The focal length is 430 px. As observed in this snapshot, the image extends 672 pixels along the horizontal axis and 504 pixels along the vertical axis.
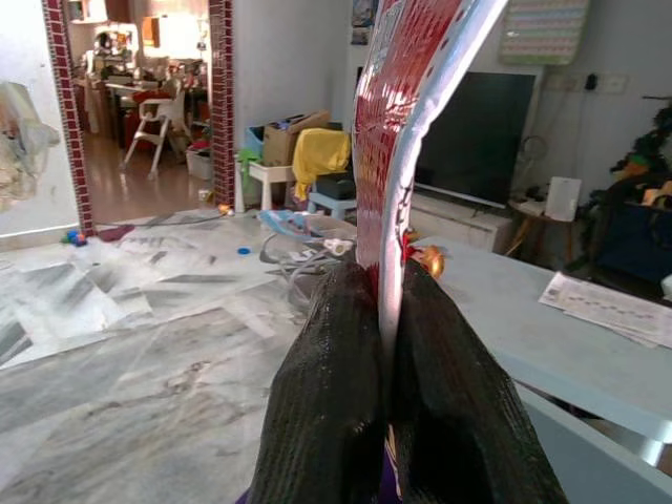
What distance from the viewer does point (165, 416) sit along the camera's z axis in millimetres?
1238

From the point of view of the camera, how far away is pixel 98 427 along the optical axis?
1.184m

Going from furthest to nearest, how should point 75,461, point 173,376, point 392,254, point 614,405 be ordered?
1. point 173,376
2. point 75,461
3. point 614,405
4. point 392,254

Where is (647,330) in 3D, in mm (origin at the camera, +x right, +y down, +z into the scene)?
(726, 190, 990)

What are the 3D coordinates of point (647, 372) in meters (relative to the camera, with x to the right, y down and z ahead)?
(0.628, 0.249, 0.857)

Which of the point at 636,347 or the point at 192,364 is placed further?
the point at 192,364

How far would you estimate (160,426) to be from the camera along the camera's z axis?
1.202 metres

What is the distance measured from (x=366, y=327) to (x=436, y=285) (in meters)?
0.017

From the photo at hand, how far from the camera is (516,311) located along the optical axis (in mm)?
1022

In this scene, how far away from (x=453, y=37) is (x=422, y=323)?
42mm

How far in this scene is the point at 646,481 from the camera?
0.392 meters

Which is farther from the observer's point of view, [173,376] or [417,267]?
[173,376]

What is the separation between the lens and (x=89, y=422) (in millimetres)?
1196

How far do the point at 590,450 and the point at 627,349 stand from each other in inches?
24.48

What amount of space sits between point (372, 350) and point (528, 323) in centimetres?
102.6

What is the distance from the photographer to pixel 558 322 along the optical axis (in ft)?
3.257

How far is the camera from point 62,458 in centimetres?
109.3

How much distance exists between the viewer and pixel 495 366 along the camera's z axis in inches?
2.53

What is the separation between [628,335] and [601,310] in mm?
103

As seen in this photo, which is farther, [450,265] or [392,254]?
[450,265]

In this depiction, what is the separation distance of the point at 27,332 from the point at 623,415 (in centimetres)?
178.7

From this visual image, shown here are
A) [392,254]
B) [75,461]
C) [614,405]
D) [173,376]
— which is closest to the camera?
[392,254]

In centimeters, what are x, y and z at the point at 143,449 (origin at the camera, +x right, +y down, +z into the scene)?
(-50.9, 53.5, 113.1)
